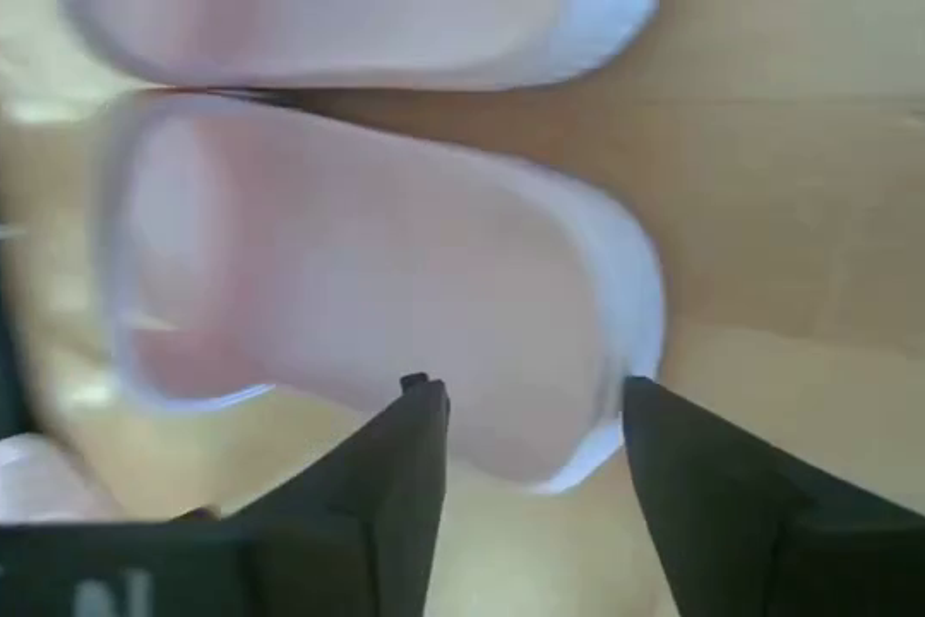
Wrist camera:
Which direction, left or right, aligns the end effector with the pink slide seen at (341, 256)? Looks like left.
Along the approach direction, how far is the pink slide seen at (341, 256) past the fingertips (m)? Still 0.064 m.
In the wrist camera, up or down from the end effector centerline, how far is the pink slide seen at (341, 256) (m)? Looks like 0.012 m up.
